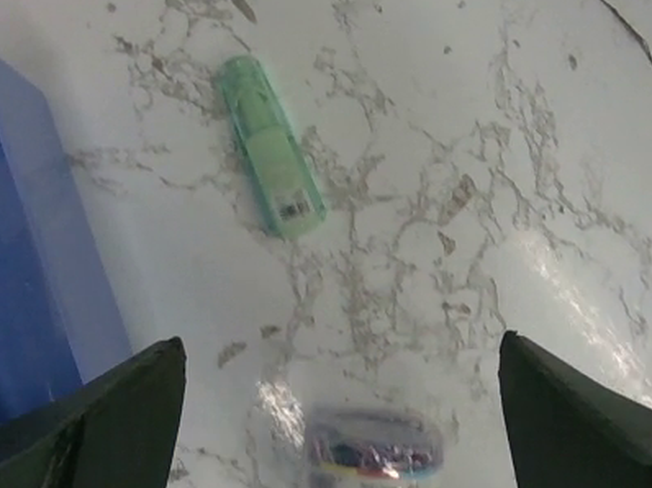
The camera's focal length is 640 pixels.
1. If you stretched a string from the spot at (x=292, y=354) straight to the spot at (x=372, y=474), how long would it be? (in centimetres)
Estimated: 7.6 centimetres.
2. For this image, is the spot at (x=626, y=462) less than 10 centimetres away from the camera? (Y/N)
Y
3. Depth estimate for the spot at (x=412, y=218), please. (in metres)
Approximately 0.300 metres.
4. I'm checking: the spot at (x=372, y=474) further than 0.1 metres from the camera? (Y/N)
Y
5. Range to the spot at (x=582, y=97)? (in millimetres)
It's roughly 302 millimetres from the lens.
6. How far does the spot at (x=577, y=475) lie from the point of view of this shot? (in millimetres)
It's 96 millimetres away.
